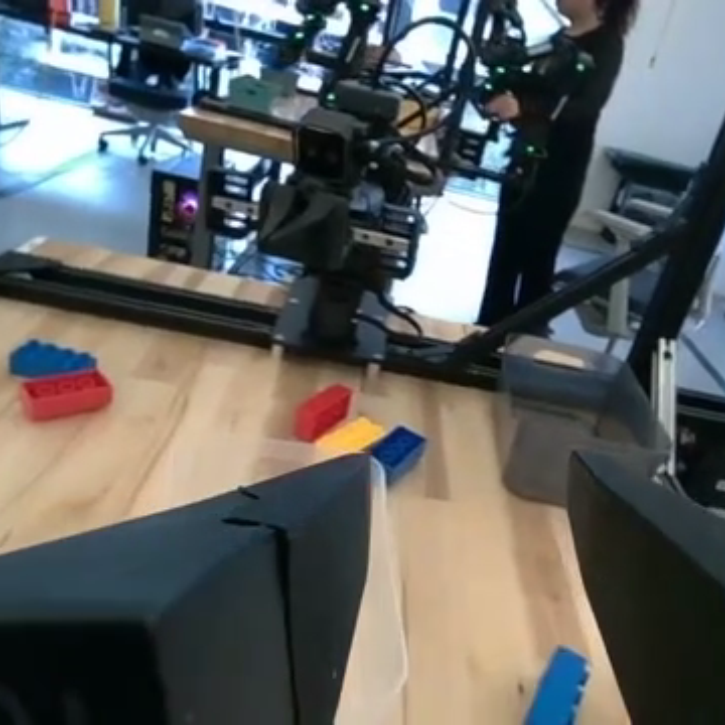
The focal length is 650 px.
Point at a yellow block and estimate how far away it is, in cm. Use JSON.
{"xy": [361, 431], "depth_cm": 60.0}
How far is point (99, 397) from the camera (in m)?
0.561
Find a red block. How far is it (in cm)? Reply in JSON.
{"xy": [57, 395], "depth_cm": 54.0}
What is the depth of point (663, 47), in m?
3.840
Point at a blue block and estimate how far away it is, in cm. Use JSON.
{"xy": [39, 359], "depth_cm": 58.5}
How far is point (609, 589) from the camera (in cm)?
8.8
